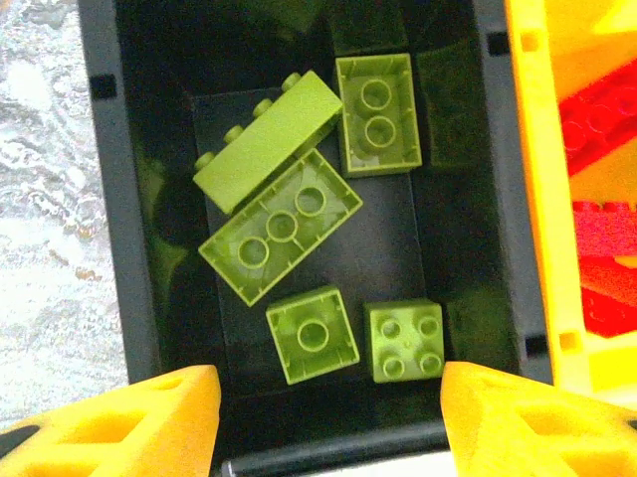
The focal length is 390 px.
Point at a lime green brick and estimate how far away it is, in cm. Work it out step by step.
Location: (311, 328)
Edge pixels: (300, 295), (324, 373)
Apparent span = √((324 - 300)² + (373 - 295)²) = 82 px
Actual span ≈ 3.4 cm
Depth = focal length × actual span / apparent span = 390 × 3.4 / 82 = 16.2 cm
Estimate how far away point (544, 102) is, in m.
0.113
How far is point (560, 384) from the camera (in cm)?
11.3
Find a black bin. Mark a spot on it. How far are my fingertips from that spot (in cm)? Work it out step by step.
Where the fingertips would meet: pixel (328, 385), depth ≈ 9.3 cm
Black bin: pixel (180, 70), depth ≈ 15.0 cm
Ahead = object depth - fingertip depth = 15.0 - 9.3 = 5.7 cm
Right of the fingertips ≈ -5.6 cm
Down from the fingertips ≈ -10.0 cm
Total distance = √(ahead² + right² + down²) = √(5.7² + (-5.6)² + (-10.0)²) = 12.8 cm
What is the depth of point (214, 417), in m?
0.090
